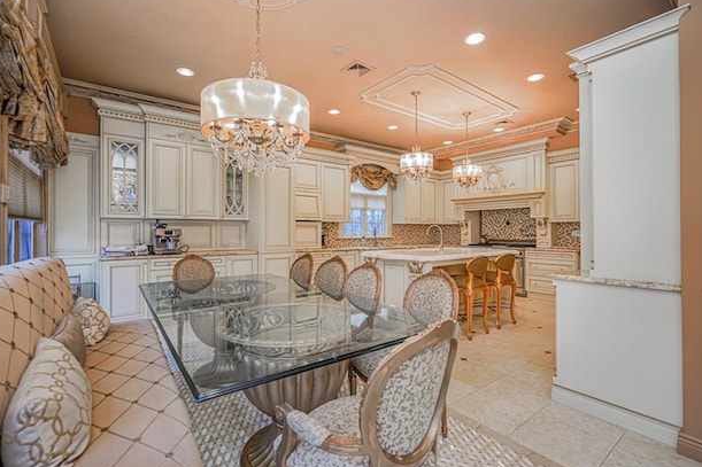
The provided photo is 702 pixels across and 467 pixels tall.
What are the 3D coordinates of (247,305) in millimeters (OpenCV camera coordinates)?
(-713, 498, 2329)

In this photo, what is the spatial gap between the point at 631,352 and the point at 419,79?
10.3ft

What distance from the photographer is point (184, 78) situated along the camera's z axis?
147 inches

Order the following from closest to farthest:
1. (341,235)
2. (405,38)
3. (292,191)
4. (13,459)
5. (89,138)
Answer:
(13,459), (405,38), (89,138), (292,191), (341,235)

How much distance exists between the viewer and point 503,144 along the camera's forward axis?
20.4ft

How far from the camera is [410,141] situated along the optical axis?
6.57 metres

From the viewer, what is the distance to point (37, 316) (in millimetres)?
1509

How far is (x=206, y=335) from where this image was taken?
1739mm

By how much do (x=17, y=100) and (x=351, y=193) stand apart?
5219mm

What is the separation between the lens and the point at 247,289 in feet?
9.52

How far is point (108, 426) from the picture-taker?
123 centimetres

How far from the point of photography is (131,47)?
3078 mm

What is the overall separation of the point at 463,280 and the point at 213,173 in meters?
3.54

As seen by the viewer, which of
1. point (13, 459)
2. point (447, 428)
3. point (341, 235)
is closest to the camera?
point (13, 459)

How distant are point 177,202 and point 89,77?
5.26ft

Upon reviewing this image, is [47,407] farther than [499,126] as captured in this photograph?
No

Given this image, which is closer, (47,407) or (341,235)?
(47,407)

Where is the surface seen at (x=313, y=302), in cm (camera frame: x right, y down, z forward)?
(-28, 50, 245)

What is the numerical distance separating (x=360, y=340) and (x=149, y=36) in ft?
10.2

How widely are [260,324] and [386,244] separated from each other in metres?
5.38

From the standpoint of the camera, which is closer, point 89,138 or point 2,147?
point 2,147

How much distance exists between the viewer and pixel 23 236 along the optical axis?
9.46ft

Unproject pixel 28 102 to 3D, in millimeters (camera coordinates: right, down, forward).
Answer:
(-1726, -700, 1787)
